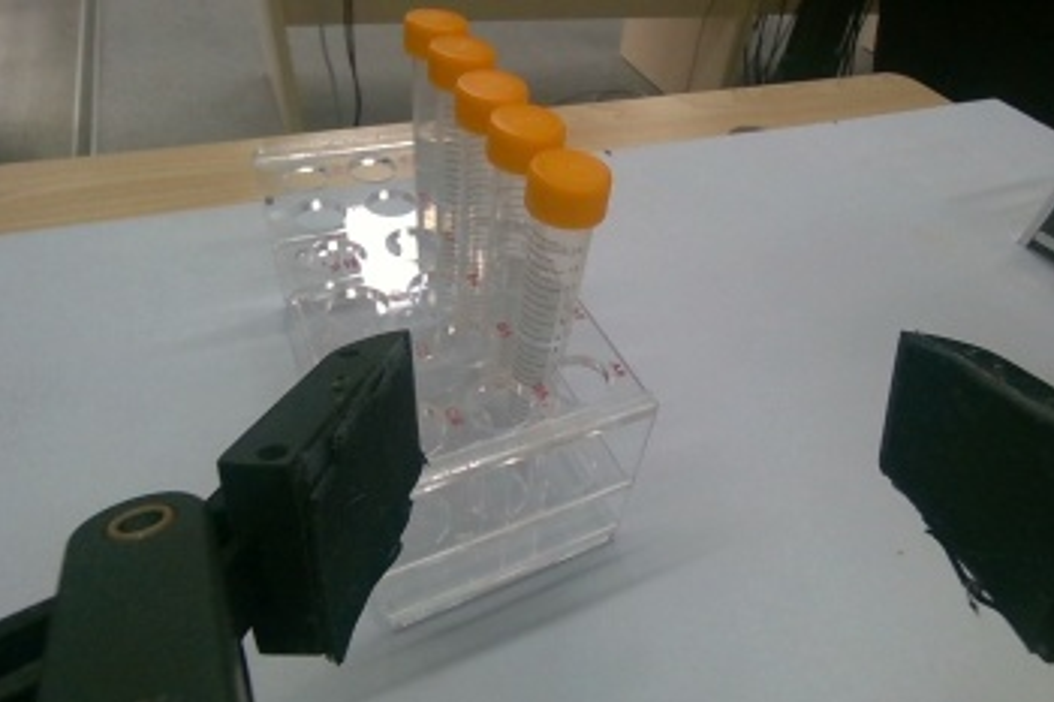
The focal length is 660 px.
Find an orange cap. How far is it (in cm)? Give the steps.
Position in the image: (567, 176)
Edges: (528, 188), (609, 188)
Apparent size = 609 - 528 = 81 px
True size ≈ 2.0 cm
Distance = focal length · true size / apparent size = 660 · 2.0 / 81 = 16.3 cm
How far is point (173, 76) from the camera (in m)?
1.795
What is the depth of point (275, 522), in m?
0.066
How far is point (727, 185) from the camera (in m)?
0.404
